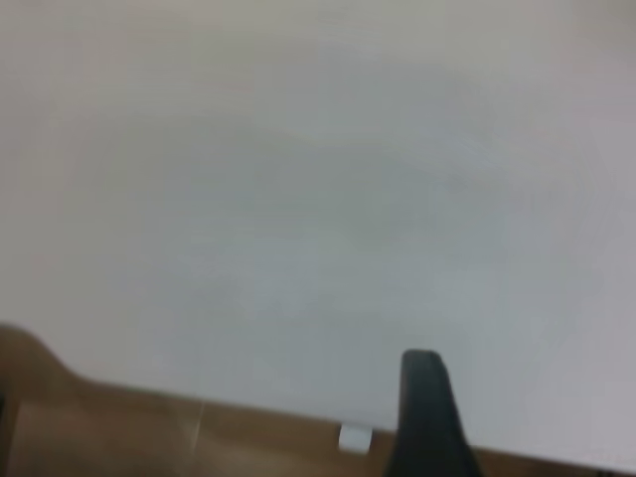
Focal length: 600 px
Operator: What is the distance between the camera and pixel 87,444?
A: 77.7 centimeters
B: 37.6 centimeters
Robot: B
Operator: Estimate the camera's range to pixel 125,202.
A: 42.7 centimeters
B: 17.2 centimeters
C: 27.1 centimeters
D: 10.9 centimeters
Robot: A
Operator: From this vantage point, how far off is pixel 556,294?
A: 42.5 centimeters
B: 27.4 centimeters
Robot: A
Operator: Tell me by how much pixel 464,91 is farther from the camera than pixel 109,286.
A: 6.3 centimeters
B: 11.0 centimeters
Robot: A
